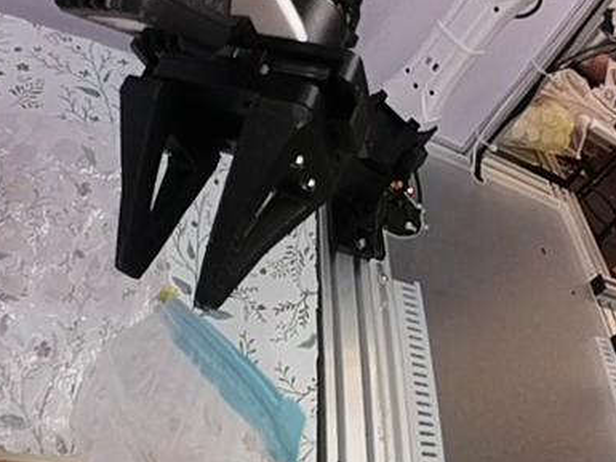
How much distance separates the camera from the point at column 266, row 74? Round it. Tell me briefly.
About 0.19 m from the camera.
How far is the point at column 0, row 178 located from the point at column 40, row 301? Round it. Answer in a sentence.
I get 0.14 m.
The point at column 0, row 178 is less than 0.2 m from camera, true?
no
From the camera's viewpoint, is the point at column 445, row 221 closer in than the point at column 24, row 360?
no
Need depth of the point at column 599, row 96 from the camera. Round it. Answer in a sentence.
Its depth is about 1.06 m.
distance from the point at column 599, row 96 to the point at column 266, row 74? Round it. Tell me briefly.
Close to 1.12 m.
